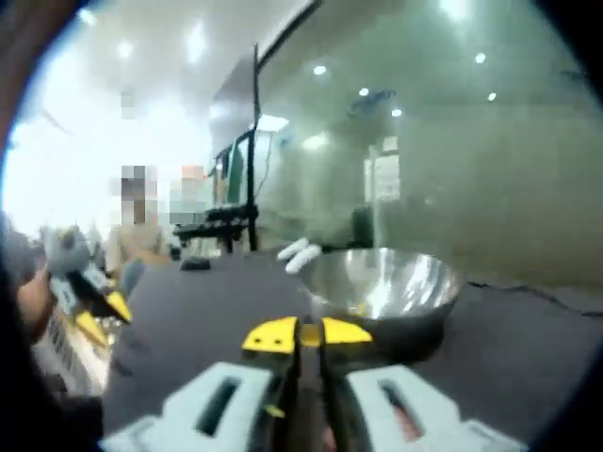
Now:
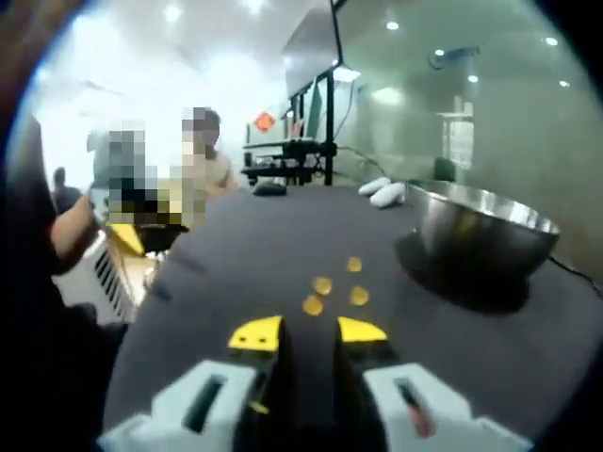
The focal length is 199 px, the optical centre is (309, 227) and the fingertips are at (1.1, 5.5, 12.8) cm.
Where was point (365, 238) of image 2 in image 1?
[286, 304]
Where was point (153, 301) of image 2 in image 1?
[117, 377]
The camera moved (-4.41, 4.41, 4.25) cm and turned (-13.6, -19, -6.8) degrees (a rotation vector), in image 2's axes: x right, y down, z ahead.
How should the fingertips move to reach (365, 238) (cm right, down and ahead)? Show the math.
Same point in image 1: (286, 304)
Lens distortion: too large to triangulate
Estimated depth ≈ 27.7 cm
Right of the camera ≈ 8.0 cm
Down from the camera ≈ 1.6 cm
Offset = (right, down, depth) - fingertips = (8.0, 1.6, 27.7) - (1.1, 5.5, 12.8) = (6.9, -3.9, 14.9) cm
Is that point where the fingertips would close? no
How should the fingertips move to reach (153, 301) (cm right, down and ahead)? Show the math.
Same point in image 1: (117, 377)
Lens distortion: too large to triangulate
Estimated depth ≈ 13.3 cm
Right of the camera ≈ -14.7 cm
Down from the camera ≈ 7.0 cm
Offset = (right, down, depth) - fingertips = (-14.7, 7.0, 13.3) - (1.1, 5.5, 12.8) = (-15.8, 1.5, 0.5) cm
Is that point where the fingertips would close? no
